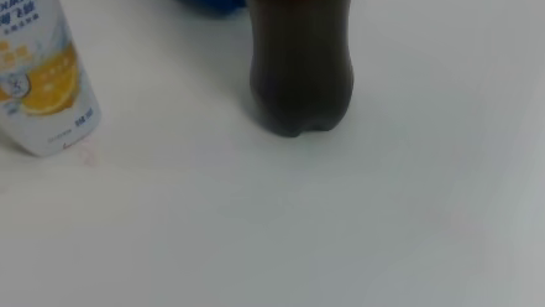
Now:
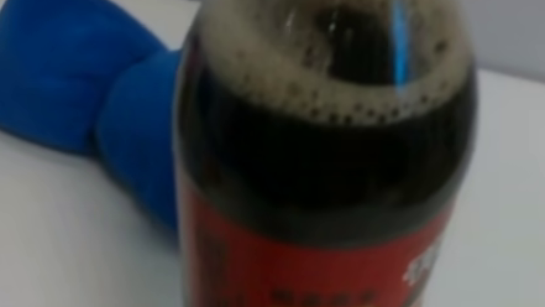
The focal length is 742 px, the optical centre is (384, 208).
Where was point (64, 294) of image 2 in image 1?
[146, 49]
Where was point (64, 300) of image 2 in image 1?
[148, 52]
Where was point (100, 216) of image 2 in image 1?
[152, 4]
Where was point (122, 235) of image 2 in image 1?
[170, 14]
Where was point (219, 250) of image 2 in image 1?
out of view
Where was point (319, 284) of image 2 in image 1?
out of view
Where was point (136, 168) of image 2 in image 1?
out of view
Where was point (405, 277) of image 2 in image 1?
out of view
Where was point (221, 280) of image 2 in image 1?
out of view
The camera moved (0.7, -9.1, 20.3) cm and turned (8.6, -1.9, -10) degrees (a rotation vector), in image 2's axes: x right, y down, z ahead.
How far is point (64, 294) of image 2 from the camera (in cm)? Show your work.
Match in image 1: (146, 49)
Lens distortion: small
Without the rotation = (146, 49) rotated by (-8.6, 1.9, 10) degrees = (199, 128)
Disparity in y = 128 - 294 = -166 px
Pixels from centre = 128 - 208 = -80 px
Depth = (focal length * move down - pixels from centre * move ahead) / disparity = (742 * (-9.1) - (-80) * 20.3) / (-166) = (-6752.2 - (-1624)) / (-166) = -5128.2 / (-166) = 30.9 cm
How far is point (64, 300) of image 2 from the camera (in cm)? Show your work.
Match in image 1: (148, 52)
Lens distortion: small
Without the rotation = (148, 52) rotated by (-8.6, 1.9, 10) degrees = (200, 131)
Disparity in y = 131 - 300 = -169 px
Pixels from centre = 131 - 208 = -77 px
Depth = (focal length * move down - pixels from centre * move ahead) / disparity = (742 * (-9.1) - (-77) * 20.3) / (-169) = (-6752.2 - (-1563.1)) / (-169) = -5189.1 / (-169) = 30.7 cm
